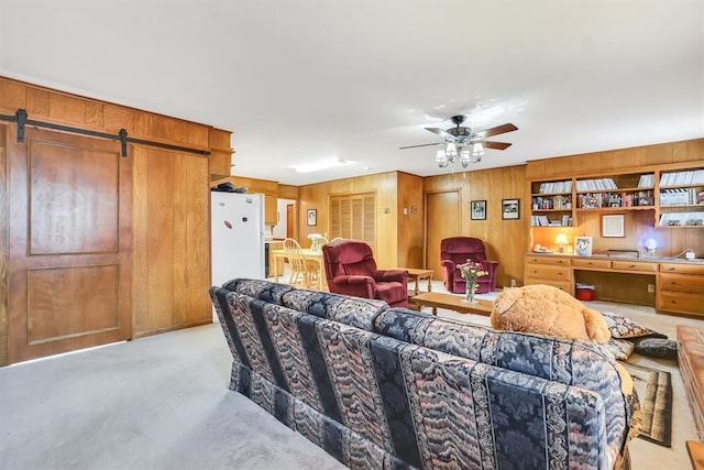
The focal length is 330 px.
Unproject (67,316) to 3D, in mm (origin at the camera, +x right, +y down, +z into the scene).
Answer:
(-2548, 730, 2992)

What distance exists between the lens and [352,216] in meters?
7.62

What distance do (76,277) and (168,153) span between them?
4.82 ft

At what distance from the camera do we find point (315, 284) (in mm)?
6438

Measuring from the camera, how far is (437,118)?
3496 millimetres

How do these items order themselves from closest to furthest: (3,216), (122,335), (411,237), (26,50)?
(26,50)
(3,216)
(122,335)
(411,237)

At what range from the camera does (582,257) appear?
486 cm

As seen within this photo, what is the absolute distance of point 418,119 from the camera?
3551 mm

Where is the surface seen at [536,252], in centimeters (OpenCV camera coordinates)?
(297, 28, 539)

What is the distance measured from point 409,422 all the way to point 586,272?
211 inches

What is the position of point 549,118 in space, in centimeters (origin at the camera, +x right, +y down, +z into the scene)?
(207, -122, 350)

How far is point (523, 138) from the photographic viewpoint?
4.22 metres

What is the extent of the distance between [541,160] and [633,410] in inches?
194

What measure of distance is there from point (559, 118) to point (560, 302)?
9.55 ft

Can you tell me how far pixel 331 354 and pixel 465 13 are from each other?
194cm

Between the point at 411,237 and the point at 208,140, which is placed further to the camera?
the point at 411,237

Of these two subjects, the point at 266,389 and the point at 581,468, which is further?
the point at 266,389

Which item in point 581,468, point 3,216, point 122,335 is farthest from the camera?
point 122,335

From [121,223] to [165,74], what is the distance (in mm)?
1543

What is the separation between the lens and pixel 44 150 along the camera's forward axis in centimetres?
286

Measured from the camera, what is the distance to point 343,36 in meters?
2.08

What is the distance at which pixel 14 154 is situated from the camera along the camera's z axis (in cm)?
273

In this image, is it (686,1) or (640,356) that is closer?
(686,1)
